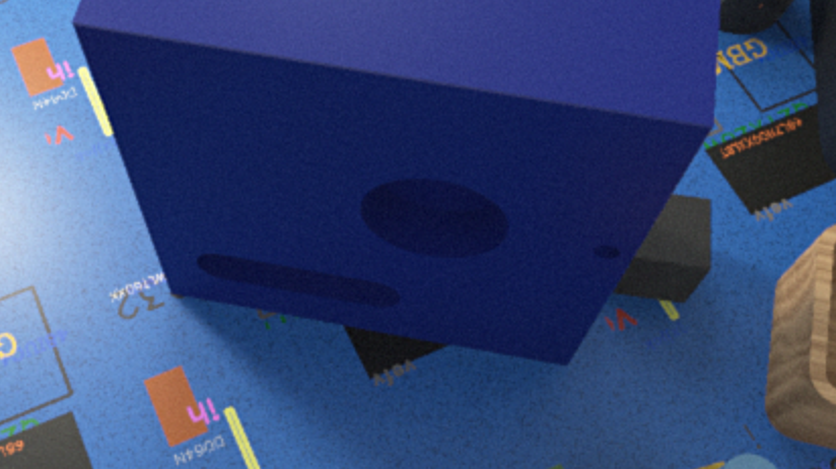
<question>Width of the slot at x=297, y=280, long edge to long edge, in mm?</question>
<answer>23 mm</answer>
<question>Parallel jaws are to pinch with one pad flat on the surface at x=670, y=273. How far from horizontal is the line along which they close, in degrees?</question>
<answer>2°</answer>
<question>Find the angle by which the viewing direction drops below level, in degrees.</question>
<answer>61°</answer>
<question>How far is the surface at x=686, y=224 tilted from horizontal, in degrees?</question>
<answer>0°</answer>
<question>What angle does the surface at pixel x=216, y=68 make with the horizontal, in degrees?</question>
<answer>90°</answer>
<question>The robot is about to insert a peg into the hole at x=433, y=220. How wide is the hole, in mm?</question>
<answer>51 mm</answer>
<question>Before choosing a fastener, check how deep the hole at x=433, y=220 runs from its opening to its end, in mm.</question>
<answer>20 mm</answer>
